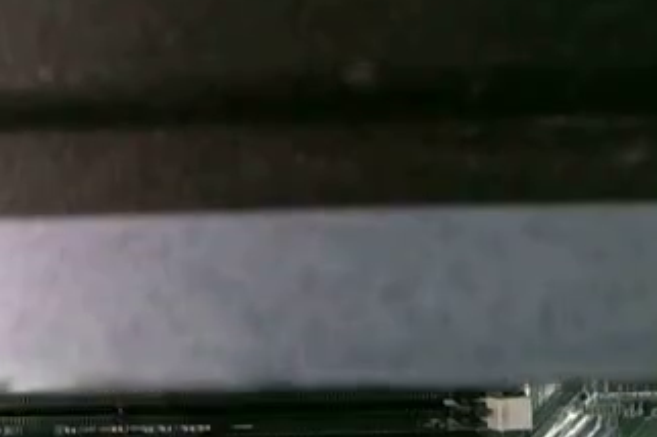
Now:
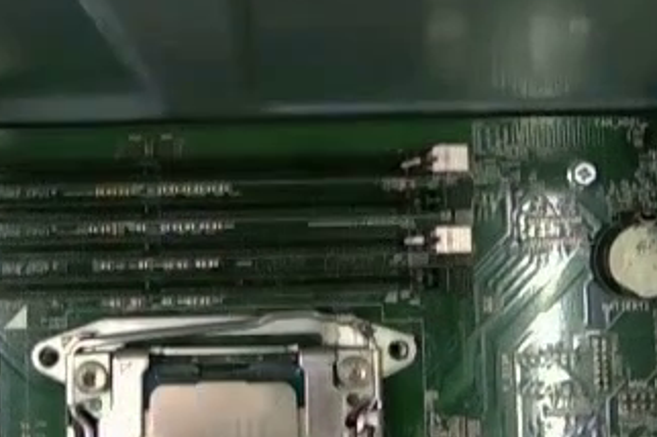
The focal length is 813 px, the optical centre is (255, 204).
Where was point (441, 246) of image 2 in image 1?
[493, 420]
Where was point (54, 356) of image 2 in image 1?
out of view
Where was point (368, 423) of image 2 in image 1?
out of view
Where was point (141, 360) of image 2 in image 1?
out of view
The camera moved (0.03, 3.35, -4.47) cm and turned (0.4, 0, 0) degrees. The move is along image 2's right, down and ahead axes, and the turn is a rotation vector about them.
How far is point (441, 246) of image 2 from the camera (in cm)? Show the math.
Match in image 1: (493, 420)
Lens distortion: small
With the camera's turn undone = (493, 420) rotated by (-0.4, 0, 0) degrees = (493, 426)
Parallax in y = 426 - 246 = 180 px
Pixels from centre = 426 - 204 = 222 px
Depth = (focal length × move down - pixels from centre × move ahead) / parallax = (813 × 3.35 - 222 × (-4.47)) / 180 = (2723.55 - (-992.34)) / 180 = 3715.89 / 180 = 20.6 cm
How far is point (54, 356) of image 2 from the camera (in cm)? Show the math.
Match in image 1: out of view, so can't triangulate
Estimated depth ≈ 21.9 cm
